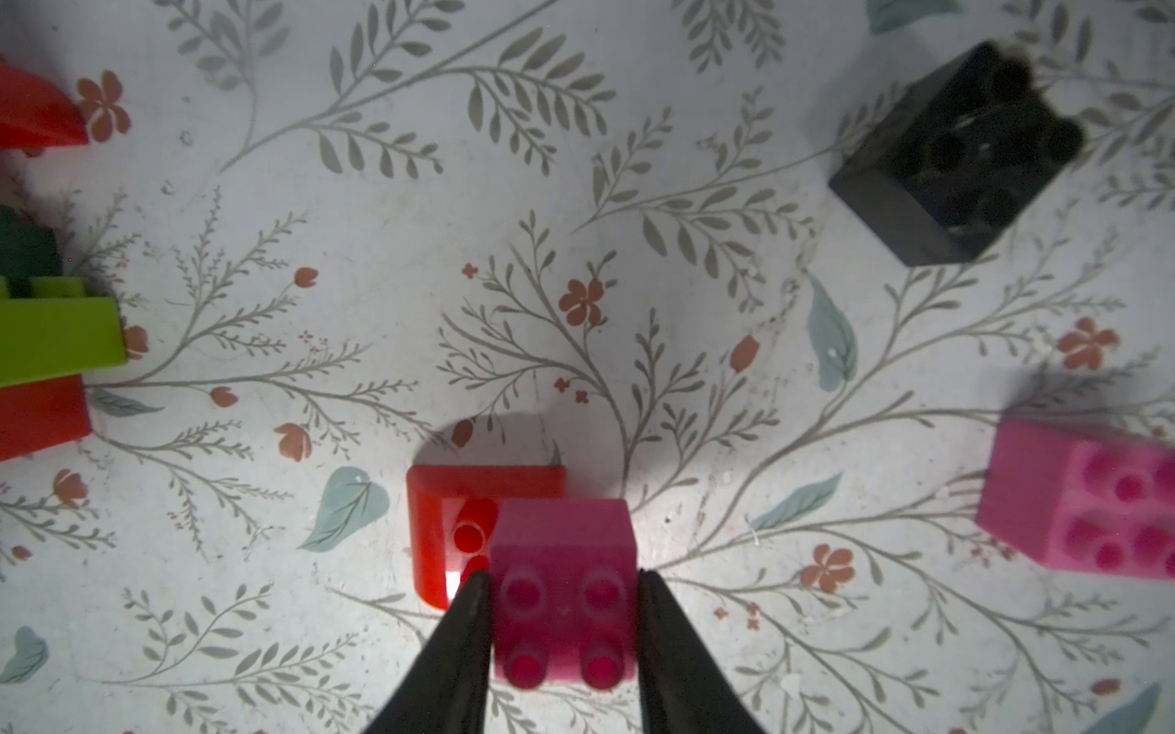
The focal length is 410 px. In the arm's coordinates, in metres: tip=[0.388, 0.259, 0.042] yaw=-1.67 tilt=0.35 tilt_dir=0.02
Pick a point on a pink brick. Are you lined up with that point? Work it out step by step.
Pink brick: at (563, 540)
Where the gripper would land: (572, 595)
Error right in the image ≈ -0.002 m
Error up in the image ≈ 0.016 m
Image right, in the arm's axes = (cos(yaw), sin(yaw)) = (cos(-1.67), sin(-1.67)) = (-0.099, -0.995)
Image up, in the arm's axes = (-sin(yaw), cos(yaw)) = (0.995, -0.099)
Move = error right × image right + error up × image up = -0.002 × (-0.099, -0.995) + 0.016 × (0.995, -0.099) = (0.016, 0.000) m
Goal = tip + move = (0.388, 0.259) + (0.016, 0.000) = (0.404, 0.259) m
Length of the move = √(0.016² + 0.000²) = 0.016 m
Lined up (within 0.02 m)? 0.016 < 0.02, so yes
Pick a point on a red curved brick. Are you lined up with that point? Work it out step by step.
Red curved brick: at (438, 528)
Where the gripper would land: (572, 595)
Error right in the image ≈ -0.039 m
Error up in the image ≈ 0.004 m
Image right, in the arm's axes = (cos(yaw), sin(yaw)) = (cos(-1.67), sin(-1.67)) = (-0.099, -0.995)
Image up, in the arm's axes = (-sin(yaw), cos(yaw)) = (0.995, -0.099)
Move = error right × image right + error up × image up = -0.039 × (-0.099, -0.995) + 0.004 × (0.995, -0.099) = (0.008, 0.038) m
Goal = tip + move = (0.388, 0.259) + (0.008, 0.038) = (0.396, 0.297) m
Length of the move = √(0.008² + 0.038²) = 0.039 m
Lined up (within 0.02 m)? 0.039 ≥ 0.02, so no
